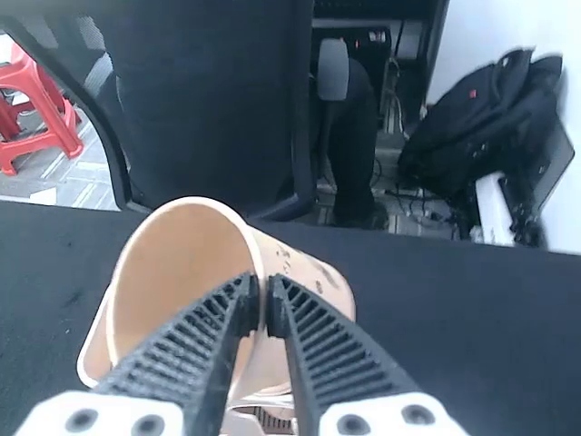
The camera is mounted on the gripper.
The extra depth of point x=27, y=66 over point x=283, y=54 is 76 centimetres.
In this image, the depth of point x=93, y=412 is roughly 7 centimetres.
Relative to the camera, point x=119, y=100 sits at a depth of 64 centimetres.
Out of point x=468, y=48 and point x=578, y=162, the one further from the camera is point x=468, y=48.
